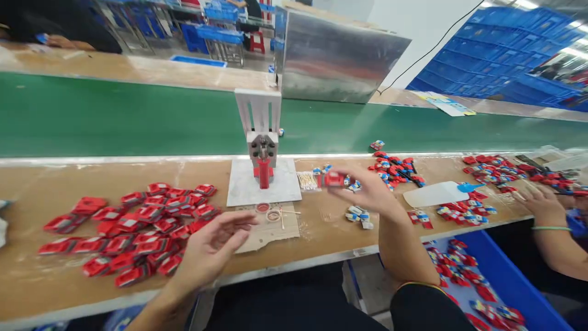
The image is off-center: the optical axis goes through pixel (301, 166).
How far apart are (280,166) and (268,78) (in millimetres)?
965

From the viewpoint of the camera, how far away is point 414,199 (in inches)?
19.23

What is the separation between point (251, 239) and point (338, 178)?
0.285 m

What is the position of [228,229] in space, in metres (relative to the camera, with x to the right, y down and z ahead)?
(-0.126, 0.145, 0.248)

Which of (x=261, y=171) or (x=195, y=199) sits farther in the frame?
(x=195, y=199)

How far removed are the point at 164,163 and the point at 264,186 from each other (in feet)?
1.203

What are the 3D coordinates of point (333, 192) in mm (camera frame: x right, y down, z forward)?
(56, 62, 260)

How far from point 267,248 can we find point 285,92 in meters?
0.905

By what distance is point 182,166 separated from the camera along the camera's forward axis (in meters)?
0.433

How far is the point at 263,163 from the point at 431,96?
6.008 feet

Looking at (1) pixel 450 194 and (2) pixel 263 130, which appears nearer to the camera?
(2) pixel 263 130

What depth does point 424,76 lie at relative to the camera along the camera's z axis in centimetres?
150.9

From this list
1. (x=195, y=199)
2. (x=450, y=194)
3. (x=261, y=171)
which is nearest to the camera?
(x=261, y=171)

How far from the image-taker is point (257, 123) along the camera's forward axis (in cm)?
27.6

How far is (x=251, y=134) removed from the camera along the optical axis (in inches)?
11.38

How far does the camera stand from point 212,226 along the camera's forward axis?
200 millimetres

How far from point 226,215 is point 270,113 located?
0.233 meters

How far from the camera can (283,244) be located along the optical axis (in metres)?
0.347

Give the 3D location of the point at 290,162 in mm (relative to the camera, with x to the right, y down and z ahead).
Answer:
(-41, -18, 491)

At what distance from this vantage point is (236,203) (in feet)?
1.218

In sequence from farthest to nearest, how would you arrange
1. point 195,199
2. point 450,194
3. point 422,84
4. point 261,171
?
point 422,84 > point 450,194 > point 195,199 > point 261,171

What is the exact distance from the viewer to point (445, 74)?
1.426 m
